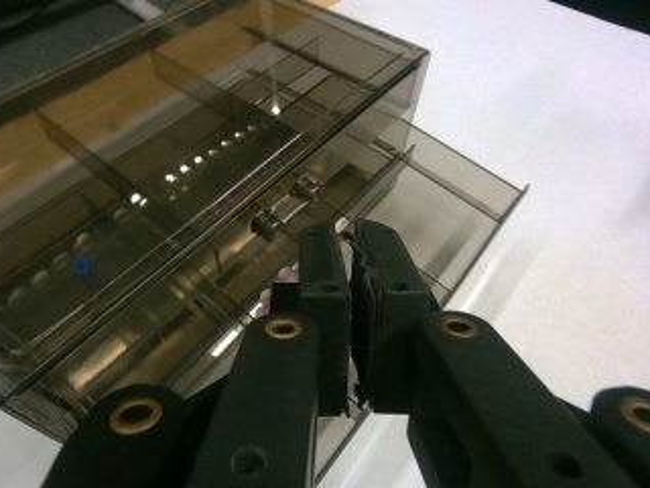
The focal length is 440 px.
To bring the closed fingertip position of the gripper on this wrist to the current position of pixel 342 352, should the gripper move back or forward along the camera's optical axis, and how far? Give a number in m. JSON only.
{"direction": "back", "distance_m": 0.035}

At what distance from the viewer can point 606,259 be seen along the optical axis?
29.2cm

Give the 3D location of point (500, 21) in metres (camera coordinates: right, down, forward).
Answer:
(0.177, -0.225, 0.452)

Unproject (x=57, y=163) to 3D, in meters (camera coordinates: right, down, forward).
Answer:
(-0.130, -0.039, 0.208)

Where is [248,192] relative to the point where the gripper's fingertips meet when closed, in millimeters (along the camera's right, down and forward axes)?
(-33, -27, 53)

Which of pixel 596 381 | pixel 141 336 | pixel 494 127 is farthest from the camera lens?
pixel 494 127

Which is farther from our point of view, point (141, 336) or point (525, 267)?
point (525, 267)

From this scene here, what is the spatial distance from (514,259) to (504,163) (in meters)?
0.086

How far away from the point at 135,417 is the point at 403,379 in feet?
0.152

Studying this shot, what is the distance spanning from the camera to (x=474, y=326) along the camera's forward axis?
7.5cm

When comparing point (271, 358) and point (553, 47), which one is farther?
point (553, 47)

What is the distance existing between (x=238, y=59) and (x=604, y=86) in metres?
0.330

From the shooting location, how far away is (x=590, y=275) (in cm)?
28.3

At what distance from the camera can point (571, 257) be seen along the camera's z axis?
0.953 ft

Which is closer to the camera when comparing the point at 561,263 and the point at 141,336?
the point at 141,336

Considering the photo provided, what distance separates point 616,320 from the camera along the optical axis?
0.267 metres

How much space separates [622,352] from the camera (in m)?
0.255

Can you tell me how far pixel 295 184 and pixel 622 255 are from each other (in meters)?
0.234

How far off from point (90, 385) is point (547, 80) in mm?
422

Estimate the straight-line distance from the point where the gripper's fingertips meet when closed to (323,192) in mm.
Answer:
99

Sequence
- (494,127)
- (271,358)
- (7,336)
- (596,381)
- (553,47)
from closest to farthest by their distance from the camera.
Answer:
(271,358)
(7,336)
(596,381)
(494,127)
(553,47)

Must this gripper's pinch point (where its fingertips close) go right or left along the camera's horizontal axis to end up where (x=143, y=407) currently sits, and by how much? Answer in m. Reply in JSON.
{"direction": "left", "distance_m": 0.029}

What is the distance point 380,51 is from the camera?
23.4 cm

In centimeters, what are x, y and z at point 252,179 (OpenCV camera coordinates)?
(-2.8, -2.5, 17.1)

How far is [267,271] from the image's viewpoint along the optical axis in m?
0.206

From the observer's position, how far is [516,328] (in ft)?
0.848

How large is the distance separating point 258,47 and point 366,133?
3.99 inches
